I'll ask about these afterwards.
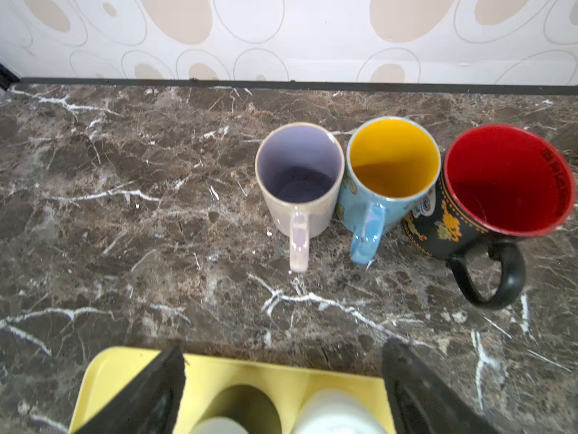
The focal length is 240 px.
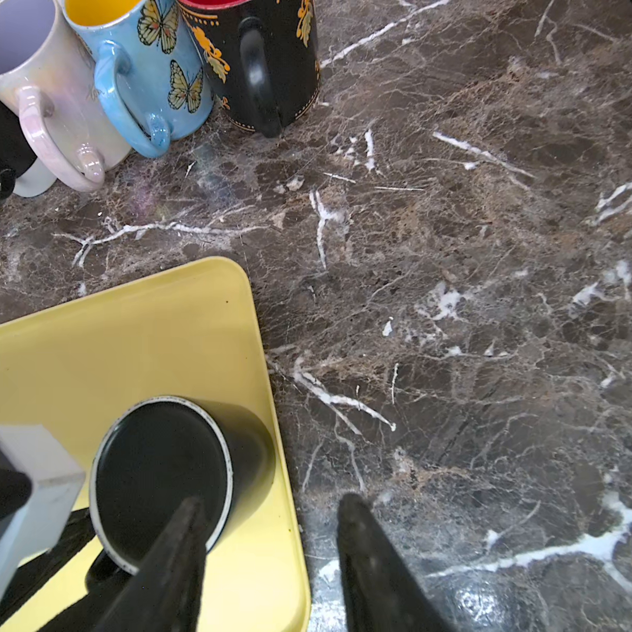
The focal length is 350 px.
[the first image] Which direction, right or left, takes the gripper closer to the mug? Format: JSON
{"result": "right"}
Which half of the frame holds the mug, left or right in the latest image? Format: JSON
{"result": "left"}
